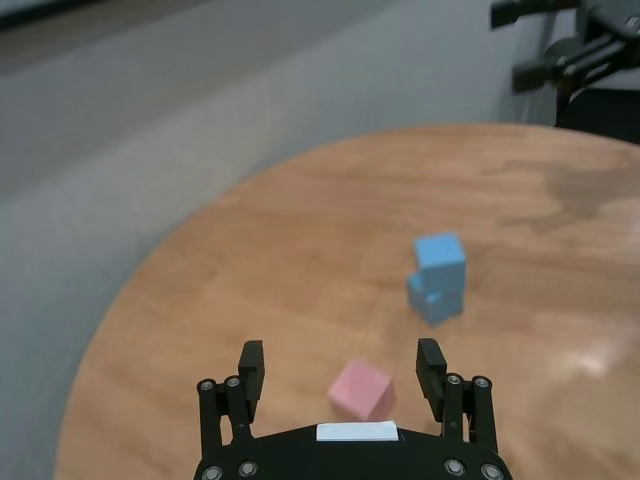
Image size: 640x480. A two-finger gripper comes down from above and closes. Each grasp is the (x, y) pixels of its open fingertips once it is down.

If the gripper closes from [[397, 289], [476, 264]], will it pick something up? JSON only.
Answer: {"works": true}

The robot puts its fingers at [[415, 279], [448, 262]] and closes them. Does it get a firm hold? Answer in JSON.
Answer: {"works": false, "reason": "too_narrow"}

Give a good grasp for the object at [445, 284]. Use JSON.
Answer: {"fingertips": [[401, 281], [480, 280]]}

